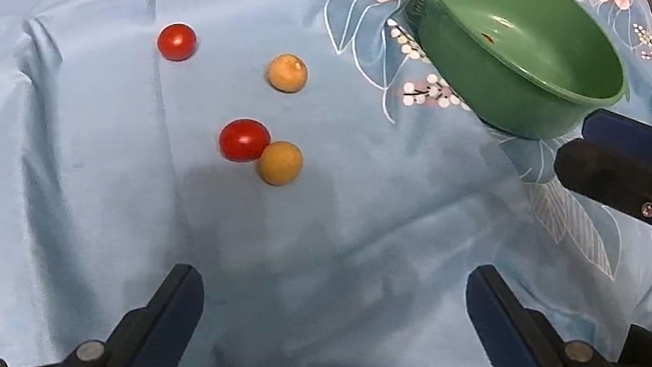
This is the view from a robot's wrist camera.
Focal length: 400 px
Should a rope on the blue cloth seen at [23, 170] be pulled rightwards to centre it in the frame? -> yes
Which direction, left or right, would a camera pan that heads toward the bowl seen at [519, 50]? -> right
